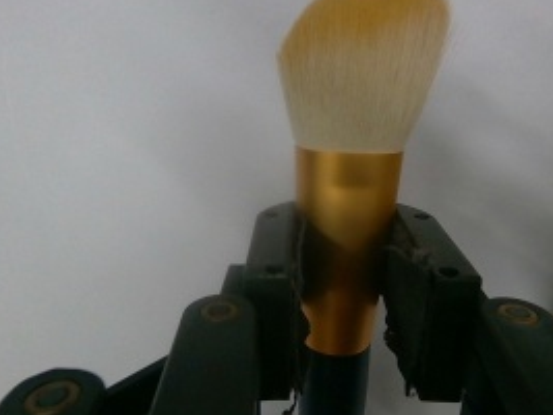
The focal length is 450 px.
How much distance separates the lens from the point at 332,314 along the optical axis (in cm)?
9.7

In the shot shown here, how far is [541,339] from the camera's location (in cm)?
6.3

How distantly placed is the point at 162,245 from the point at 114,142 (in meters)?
0.039

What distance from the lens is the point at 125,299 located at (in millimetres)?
150

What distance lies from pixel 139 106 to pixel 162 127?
1.1 cm

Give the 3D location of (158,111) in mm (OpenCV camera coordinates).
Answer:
(-40, -33, 156)

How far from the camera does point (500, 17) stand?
0.509 ft

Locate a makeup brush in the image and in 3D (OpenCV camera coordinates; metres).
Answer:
[348,181], at (0.014, -0.005, 0.086)

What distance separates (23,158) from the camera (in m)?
0.156

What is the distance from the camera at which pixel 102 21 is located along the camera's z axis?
0.525 ft

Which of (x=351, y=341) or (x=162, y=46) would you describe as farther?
(x=162, y=46)

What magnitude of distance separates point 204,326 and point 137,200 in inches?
3.68

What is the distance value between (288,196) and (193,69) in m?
0.054

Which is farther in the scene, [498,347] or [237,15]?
[237,15]

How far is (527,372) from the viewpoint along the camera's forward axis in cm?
5.6

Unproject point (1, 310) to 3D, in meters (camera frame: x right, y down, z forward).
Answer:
(-0.091, 0.034, 0.151)

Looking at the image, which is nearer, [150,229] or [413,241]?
[413,241]

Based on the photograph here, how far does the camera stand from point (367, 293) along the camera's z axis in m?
0.096
